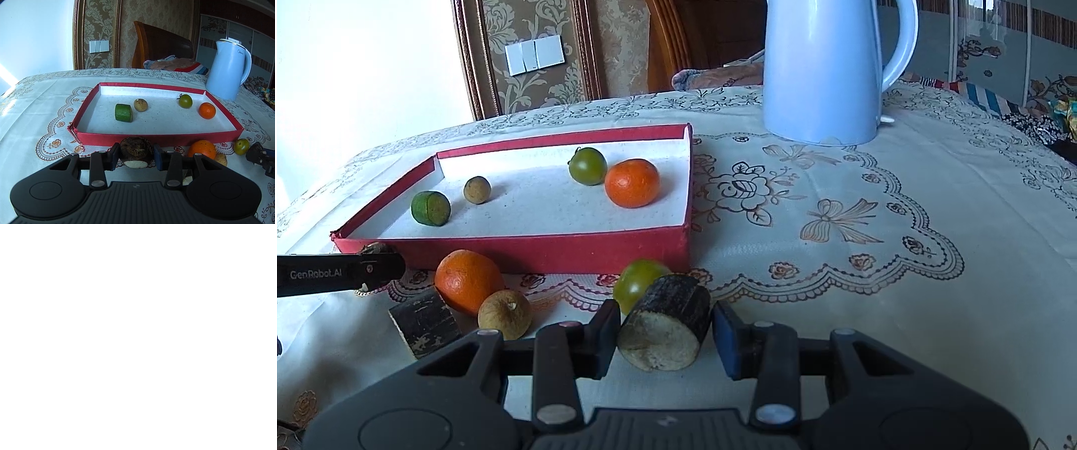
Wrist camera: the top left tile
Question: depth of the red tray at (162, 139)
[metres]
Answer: 0.182 m.

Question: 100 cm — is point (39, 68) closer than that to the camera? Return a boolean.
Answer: True

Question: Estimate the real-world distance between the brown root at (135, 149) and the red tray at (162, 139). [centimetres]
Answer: 6.4 cm.

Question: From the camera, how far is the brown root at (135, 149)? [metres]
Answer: 0.130 m.

